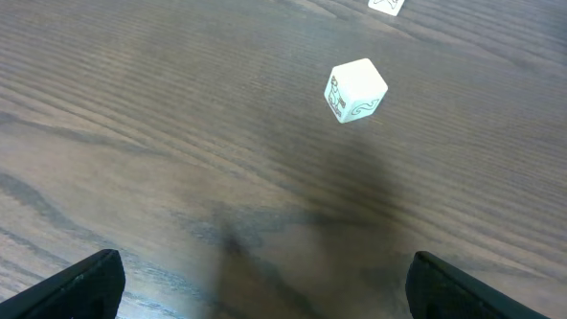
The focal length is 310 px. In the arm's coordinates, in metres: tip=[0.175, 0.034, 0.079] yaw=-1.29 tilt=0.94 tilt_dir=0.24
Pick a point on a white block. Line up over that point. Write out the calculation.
White block: pixel (356, 91)
Where the gripper would land: (251, 291)
Offset right in the picture ≈ 0.066 m
Offset up in the picture ≈ 0.121 m
Picture right, in the arm's axes = (cos(yaw), sin(yaw)) = (cos(-1.29), sin(-1.29)) = (0.277, -0.961)
Picture up, in the arm's axes = (-sin(yaw), cos(yaw)) = (0.961, 0.277)
Move = offset right · picture right + offset up · picture up = 0.066 · (0.277, -0.961) + 0.121 · (0.961, 0.277) = (0.135, -0.030) m
Target = tip + move = (0.175, 0.034) + (0.135, -0.030) = (0.310, 0.004) m
Length of the move = √(0.135² + (-0.030)²) = 0.138 m
Lined up before moving (within 0.02 m)? 0.138 ≥ 0.02, so no
